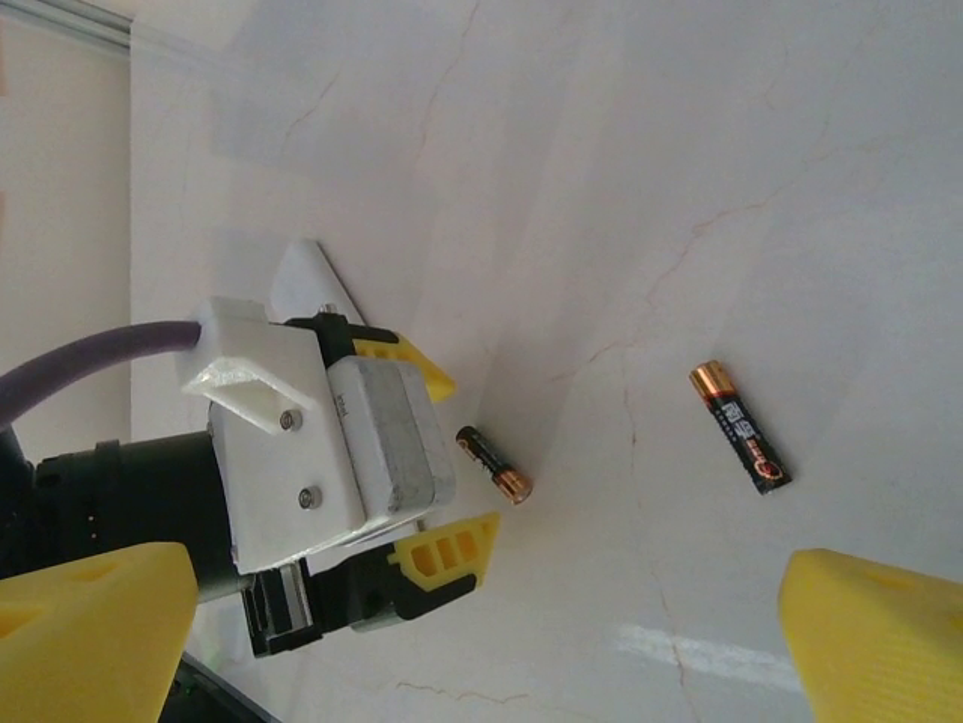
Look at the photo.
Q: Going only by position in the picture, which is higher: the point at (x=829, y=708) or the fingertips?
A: the fingertips
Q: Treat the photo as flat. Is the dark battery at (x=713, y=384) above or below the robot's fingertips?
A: above
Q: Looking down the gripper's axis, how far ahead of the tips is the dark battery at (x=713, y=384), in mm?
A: 93 millimeters
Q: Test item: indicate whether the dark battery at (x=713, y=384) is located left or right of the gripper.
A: right
